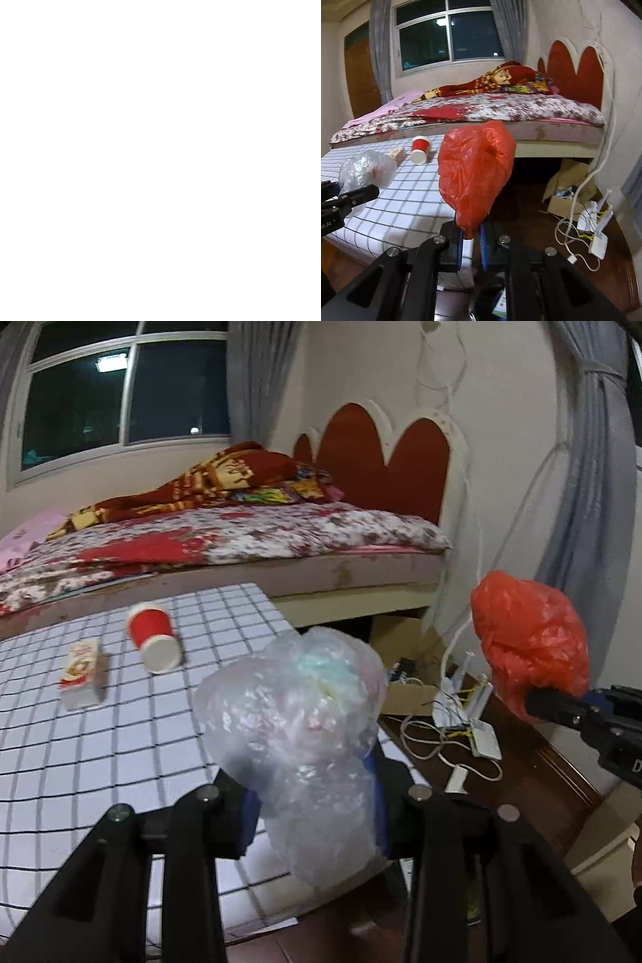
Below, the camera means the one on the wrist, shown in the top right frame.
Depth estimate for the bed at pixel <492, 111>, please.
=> about 68.7 cm
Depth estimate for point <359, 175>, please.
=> about 13.1 cm
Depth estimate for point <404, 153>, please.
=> about 49.7 cm
